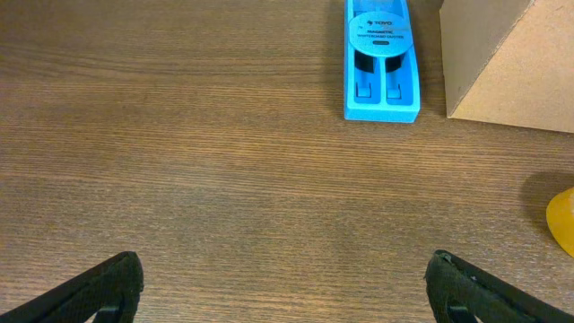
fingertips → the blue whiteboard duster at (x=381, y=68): 18.0 cm.
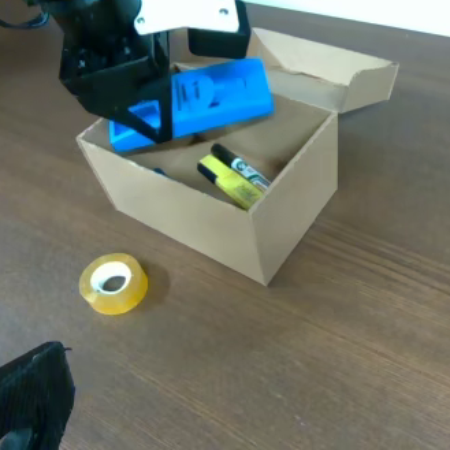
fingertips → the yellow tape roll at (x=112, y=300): 32.7 cm.
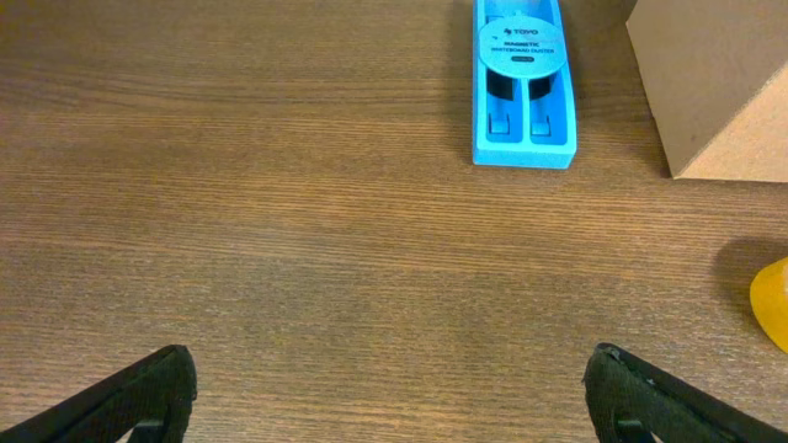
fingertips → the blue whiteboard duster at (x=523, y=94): 18.0 cm.
